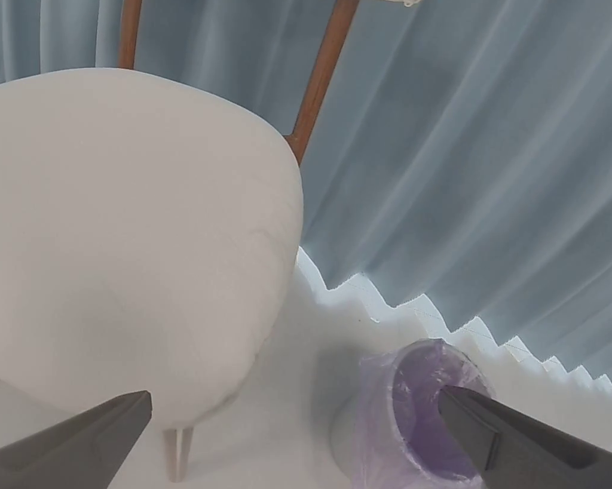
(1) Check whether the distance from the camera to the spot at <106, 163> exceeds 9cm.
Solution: Yes
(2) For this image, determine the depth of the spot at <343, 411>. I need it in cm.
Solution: Roughly 59.3cm
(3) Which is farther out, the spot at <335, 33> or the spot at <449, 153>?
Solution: The spot at <449, 153>
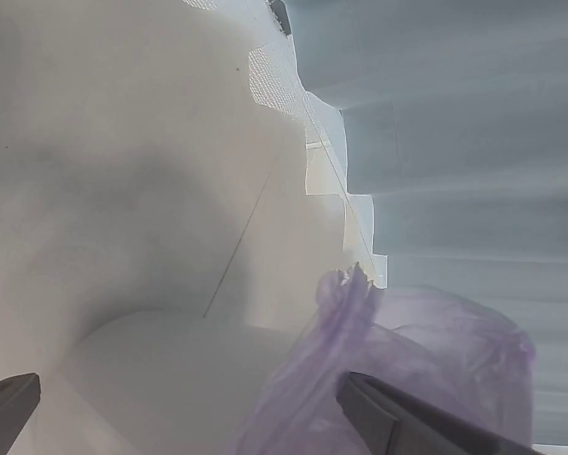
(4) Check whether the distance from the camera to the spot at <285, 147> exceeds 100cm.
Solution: No
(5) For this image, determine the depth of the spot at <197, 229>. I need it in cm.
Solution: Roughly 29.4cm
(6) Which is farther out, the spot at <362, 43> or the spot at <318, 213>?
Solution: The spot at <318, 213>
